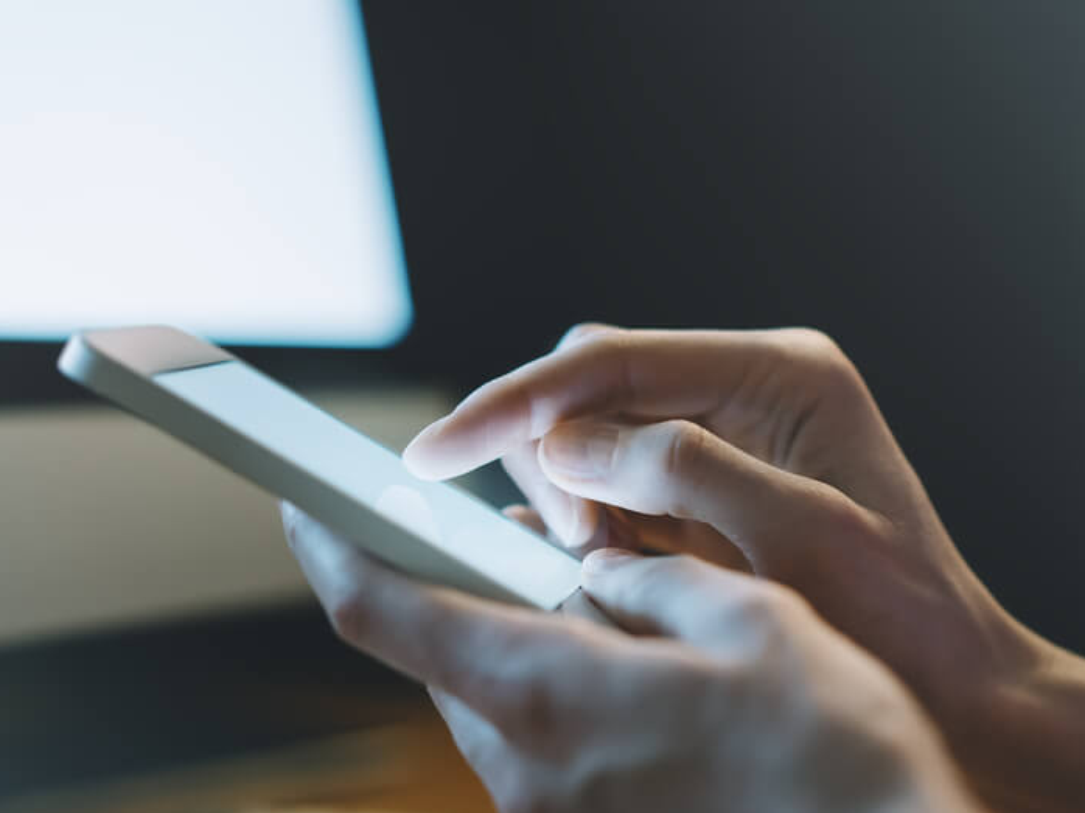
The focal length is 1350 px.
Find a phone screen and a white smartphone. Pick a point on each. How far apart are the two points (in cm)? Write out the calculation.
Phone screen: pixel (376, 479), depth ≈ 29.5 cm
White smartphone: pixel (320, 462), depth ≈ 27.4 cm
Difference in the image plane ≈ 0.8 cm
Depth difference = 29.5 − 27.4 = 2.1 cm
Total distance = √(difference in the image plane² + depth difference²) = √(0.8² + 2.1²) = 2.2 cm
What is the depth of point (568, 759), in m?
0.236
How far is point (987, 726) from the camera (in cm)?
36.6
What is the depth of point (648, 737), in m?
0.224
